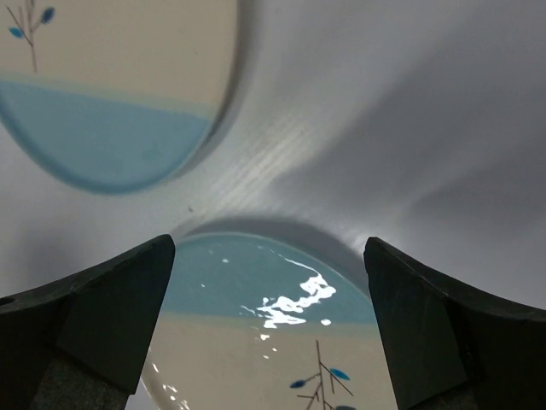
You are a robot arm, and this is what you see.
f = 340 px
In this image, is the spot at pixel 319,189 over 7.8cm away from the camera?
yes
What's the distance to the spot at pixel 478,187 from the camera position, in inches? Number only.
6
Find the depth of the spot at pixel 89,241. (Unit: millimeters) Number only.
253
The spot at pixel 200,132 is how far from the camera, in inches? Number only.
7
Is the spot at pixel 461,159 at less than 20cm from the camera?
yes
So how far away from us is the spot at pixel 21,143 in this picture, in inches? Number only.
9
